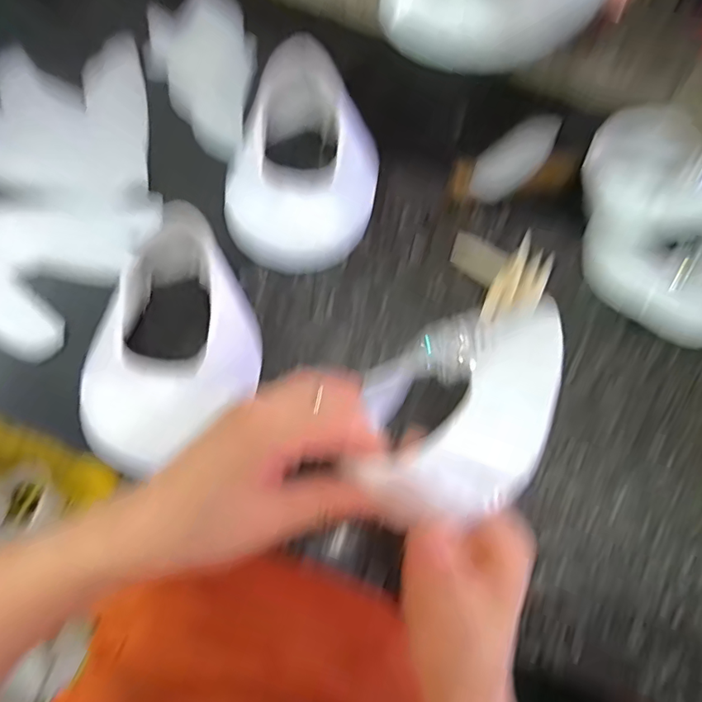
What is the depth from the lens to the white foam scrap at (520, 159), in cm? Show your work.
Opposite edges: (468, 195), (561, 120)
Real size across the view ≈ 11.3 cm
Size in pixels = √((561 - 468)² + (195 - 120)²) = 119 px
Focal length ≈ 510 px
Distance = focal length · real size / size in pixels = 510 · 11.3 / 119 = 48.4 cm
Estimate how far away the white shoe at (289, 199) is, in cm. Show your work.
Opposite edges: (325, 51), (253, 262)
Real size across the view ≈ 19.1 cm
Size in pixels = √((325 - 253)² + (262 - 51)²) = 223 px
Distance = focal length · real size / size in pixels = 510 · 19.1 / 223 = 43.7 cm
